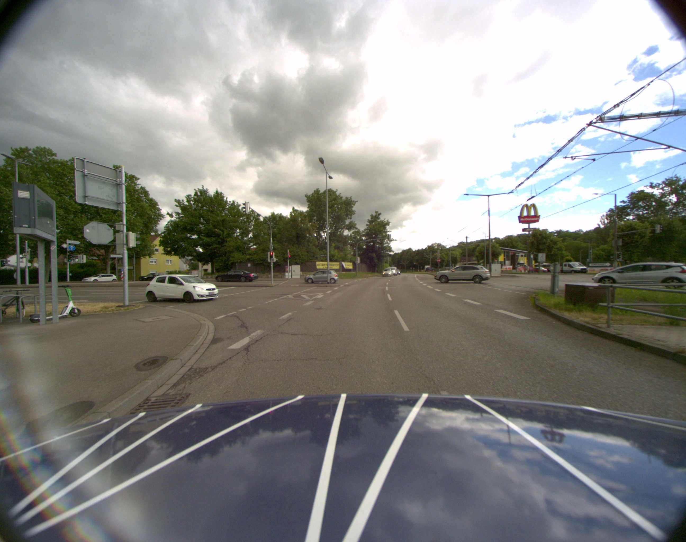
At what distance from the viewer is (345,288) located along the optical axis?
20672mm

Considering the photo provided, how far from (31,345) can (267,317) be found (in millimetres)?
5687

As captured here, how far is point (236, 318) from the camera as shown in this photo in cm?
890

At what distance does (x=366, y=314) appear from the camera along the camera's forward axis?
9.16 metres

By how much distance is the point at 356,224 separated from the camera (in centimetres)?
5010

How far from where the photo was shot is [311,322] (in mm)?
7934

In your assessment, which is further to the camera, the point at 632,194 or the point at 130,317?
the point at 632,194

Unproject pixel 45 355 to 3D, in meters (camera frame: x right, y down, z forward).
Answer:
(-6.28, 1.71, 5.06)

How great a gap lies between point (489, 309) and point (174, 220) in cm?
4645

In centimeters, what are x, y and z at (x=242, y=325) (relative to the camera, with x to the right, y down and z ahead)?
(-330, 167, 781)

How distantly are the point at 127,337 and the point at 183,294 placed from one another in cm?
652

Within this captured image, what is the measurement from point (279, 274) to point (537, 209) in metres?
55.4

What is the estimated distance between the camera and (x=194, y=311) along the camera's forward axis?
10775 mm

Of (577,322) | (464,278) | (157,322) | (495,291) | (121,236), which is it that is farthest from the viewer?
(464,278)

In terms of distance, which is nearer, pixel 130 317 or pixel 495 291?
pixel 130 317

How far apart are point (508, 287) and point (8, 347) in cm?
2444

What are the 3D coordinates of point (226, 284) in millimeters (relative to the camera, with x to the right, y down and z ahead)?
(-11754, 1062, 23948)

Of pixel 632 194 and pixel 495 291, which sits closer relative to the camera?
pixel 495 291

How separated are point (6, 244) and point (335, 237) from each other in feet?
172

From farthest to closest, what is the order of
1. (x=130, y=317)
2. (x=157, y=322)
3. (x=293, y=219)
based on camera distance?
(x=293, y=219) → (x=130, y=317) → (x=157, y=322)

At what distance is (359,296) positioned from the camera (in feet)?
50.4

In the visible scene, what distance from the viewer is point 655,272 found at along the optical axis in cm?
1473

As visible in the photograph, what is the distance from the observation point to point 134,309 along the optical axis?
10418mm
